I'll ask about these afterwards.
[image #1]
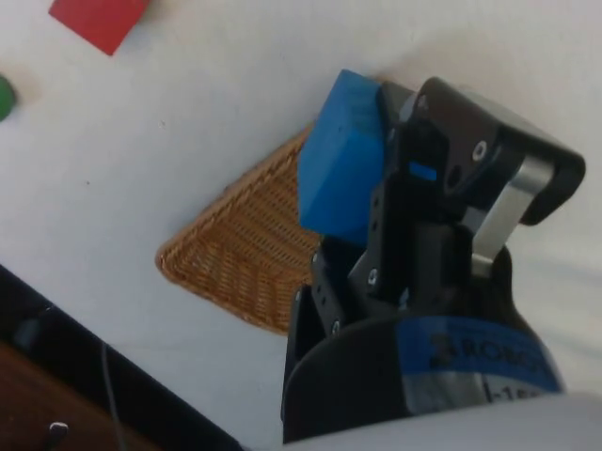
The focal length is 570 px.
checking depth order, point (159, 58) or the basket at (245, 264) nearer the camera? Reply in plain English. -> Point (159, 58) sits closer.
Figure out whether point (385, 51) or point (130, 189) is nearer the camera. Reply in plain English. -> Point (385, 51) is in front.
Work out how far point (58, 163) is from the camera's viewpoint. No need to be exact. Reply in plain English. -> I'd estimate 21 inches.
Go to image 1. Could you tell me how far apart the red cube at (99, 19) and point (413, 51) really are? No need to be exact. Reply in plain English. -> Best guess: 9 inches.
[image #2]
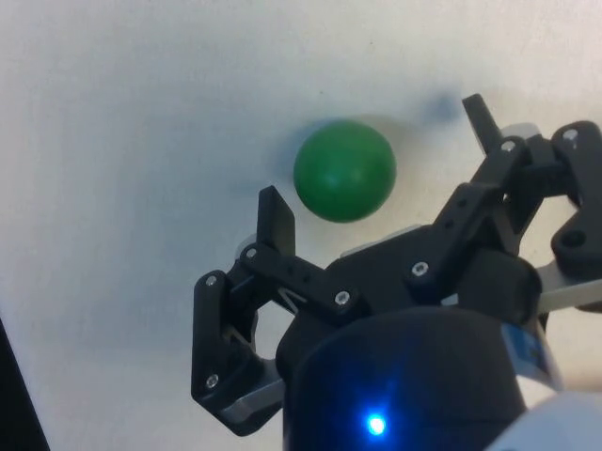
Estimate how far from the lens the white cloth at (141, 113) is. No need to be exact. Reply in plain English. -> I'd say 10 inches.
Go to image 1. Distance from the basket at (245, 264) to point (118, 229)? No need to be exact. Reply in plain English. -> Roughly 5 inches.
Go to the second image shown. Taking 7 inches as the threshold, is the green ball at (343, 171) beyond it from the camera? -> yes
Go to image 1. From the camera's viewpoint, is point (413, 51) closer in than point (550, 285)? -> yes
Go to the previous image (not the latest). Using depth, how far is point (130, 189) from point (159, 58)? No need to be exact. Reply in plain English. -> Close to 6 inches.
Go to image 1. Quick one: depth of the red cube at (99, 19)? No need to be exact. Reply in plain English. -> About 15 inches from the camera.
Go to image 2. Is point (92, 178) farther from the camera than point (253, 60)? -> yes
